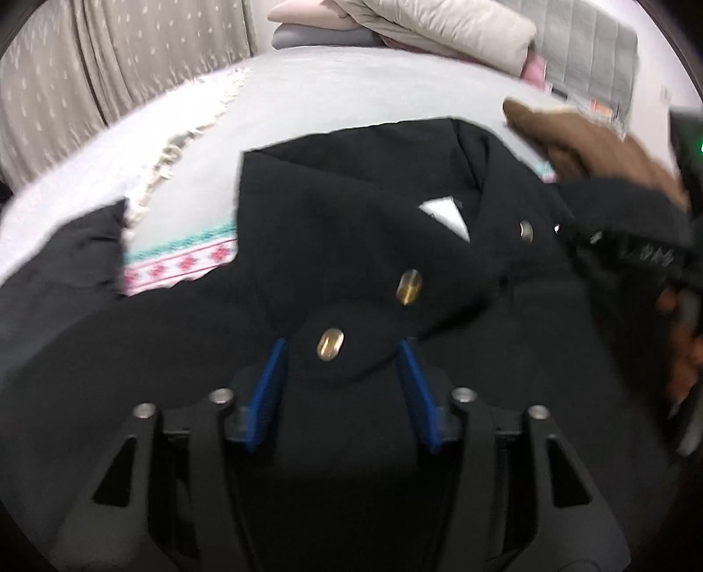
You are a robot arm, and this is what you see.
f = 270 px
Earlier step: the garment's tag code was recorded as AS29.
what is distance of the bed near x=351, y=92 to the camera

40.4 centimetres.

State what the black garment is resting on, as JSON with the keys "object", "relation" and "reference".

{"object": "black garment", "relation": "on", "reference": "bed"}

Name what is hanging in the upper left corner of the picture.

A dotted curtain

how far between the bed near x=351, y=92 and the surface at x=265, y=286

44.7 centimetres.

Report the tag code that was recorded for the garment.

The garment's recorded tag code is AS29.

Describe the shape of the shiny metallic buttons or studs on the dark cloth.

Small ovals

How far off is the surface at x=163, y=265 from whoever took this picture?

18.4 centimetres.

Estimate how far from the lens the surface at x=548, y=200 is.

15.1 centimetres.

